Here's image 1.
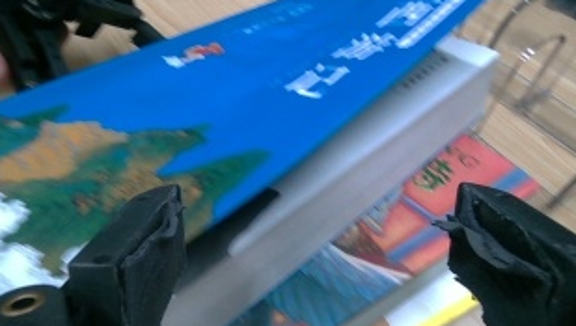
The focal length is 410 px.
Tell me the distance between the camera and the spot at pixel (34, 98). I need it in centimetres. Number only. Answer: 20.4
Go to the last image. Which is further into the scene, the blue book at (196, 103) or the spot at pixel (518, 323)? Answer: blue book at (196, 103)
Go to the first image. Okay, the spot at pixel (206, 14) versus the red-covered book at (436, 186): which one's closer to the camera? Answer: red-covered book at (436, 186)
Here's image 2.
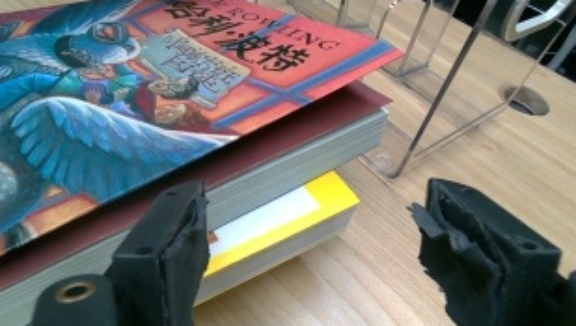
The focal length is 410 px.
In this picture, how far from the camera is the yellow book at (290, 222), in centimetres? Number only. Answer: 16.4
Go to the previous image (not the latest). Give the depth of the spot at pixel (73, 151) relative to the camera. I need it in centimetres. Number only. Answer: 16.5
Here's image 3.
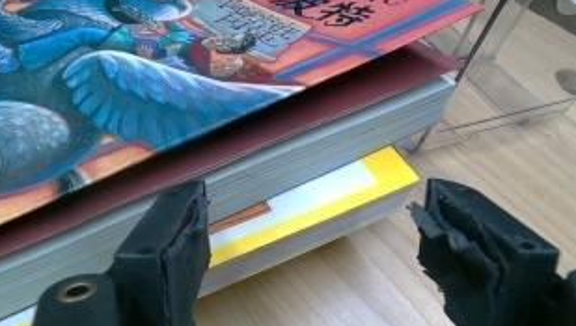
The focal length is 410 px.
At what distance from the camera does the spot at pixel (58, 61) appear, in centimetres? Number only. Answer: 14.2
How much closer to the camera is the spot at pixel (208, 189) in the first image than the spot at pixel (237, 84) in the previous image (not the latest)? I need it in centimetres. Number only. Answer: 2.8
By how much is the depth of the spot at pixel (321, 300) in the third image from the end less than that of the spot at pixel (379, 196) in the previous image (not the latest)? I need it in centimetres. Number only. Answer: 10.4
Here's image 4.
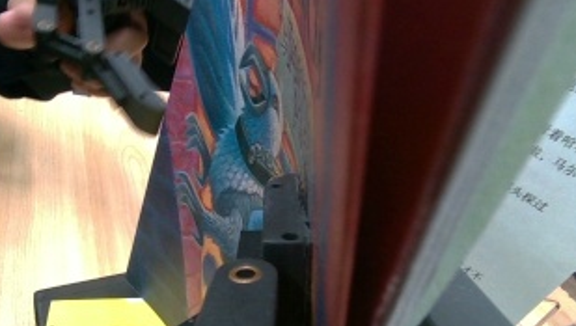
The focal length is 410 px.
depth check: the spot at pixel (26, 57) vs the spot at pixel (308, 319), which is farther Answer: spot at pixel (26, 57)
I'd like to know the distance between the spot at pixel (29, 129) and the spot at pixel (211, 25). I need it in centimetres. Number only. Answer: 35.5
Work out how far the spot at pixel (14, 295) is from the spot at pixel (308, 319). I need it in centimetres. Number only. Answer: 26.9
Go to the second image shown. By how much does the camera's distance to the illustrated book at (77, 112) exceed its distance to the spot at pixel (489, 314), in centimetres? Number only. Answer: 7.6
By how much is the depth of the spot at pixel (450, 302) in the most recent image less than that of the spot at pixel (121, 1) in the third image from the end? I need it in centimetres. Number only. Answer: 17.2
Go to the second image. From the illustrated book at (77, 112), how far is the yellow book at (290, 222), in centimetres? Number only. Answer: 9.1
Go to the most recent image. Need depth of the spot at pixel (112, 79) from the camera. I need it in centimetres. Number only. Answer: 19.7
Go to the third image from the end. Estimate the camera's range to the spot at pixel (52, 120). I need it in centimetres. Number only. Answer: 14.5
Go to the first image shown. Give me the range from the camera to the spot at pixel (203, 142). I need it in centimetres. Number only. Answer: 15.9
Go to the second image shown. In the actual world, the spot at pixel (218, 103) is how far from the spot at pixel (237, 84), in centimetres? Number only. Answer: 1.5
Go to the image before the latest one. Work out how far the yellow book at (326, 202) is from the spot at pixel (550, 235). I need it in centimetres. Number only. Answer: 15.4
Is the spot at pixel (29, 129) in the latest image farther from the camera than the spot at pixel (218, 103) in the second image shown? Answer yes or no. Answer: Yes.
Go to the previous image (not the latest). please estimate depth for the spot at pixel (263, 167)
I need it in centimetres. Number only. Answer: 13.5
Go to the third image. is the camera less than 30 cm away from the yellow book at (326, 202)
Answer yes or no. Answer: Yes.
